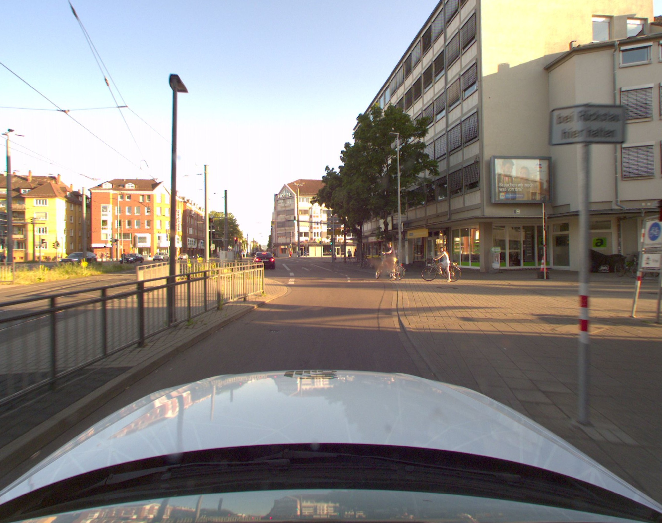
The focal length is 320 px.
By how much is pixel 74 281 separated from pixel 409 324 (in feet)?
57.9

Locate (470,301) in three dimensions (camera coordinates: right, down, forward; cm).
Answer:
(397, 111, 967)

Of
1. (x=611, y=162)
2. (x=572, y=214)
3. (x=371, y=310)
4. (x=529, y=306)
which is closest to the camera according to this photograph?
(x=371, y=310)

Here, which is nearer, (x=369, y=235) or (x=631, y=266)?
(x=631, y=266)

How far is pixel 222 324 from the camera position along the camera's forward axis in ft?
20.5

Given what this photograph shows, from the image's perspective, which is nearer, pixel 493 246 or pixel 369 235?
pixel 493 246

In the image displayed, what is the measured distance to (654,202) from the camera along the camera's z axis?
17.2 feet

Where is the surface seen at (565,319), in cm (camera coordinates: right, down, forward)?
(486, 119, 718)

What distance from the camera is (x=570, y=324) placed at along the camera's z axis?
6.65 metres

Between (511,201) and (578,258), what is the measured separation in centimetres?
474

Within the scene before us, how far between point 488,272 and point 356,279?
341 inches

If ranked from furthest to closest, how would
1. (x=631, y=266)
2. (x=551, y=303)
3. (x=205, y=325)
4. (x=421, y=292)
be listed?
(x=631, y=266)
(x=421, y=292)
(x=551, y=303)
(x=205, y=325)

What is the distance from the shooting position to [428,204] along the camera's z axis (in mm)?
26940

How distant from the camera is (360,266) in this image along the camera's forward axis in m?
29.5

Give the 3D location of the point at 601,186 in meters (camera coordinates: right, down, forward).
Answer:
(14.95, -4.16, 18.99)

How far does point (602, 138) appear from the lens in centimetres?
285

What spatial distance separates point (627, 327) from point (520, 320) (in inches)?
64.5

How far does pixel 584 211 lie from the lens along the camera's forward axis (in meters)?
19.2

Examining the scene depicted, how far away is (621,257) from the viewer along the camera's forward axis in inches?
670

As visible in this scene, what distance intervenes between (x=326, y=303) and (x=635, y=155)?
20348 millimetres

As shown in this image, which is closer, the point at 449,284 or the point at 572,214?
the point at 449,284

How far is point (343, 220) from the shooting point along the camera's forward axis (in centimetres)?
3766

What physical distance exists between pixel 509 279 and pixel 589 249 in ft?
20.3
